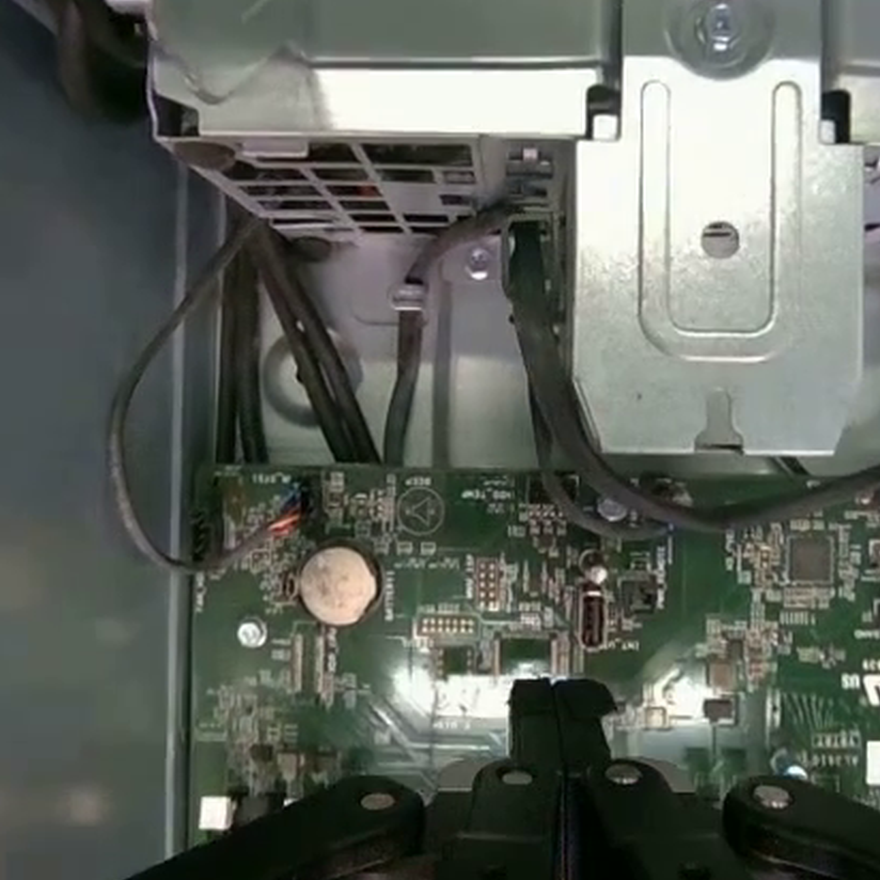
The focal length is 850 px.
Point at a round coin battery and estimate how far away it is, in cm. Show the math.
Location: (338, 582)
Opposite edges: (320, 549), (355, 620)
Size in the image = sqrt((355 - 320)^2 + (620 - 549)^2) = 79 px
Real size ≈ 2.0 cm
Distance = focal length * real size / size in the image = 850 * 2.0 / 79 = 21.5 cm
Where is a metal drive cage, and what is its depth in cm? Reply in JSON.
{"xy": [720, 255], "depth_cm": 14.3}
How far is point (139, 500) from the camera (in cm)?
19.8
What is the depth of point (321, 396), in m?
0.232
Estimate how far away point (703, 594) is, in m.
0.222
